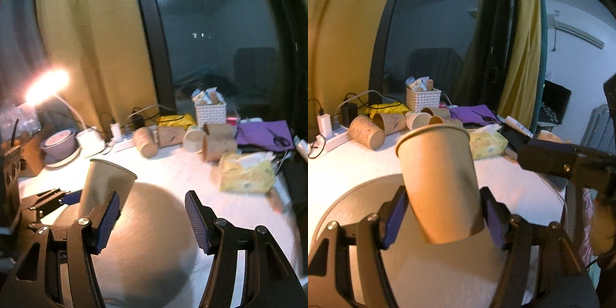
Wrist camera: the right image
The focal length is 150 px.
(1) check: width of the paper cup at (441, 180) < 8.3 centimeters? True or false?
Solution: True.
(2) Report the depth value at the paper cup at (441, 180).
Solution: 9.1 centimeters.
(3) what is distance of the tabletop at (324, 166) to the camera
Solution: 24.4 centimeters.
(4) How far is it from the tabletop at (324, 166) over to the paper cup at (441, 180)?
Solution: 30.5 centimeters.
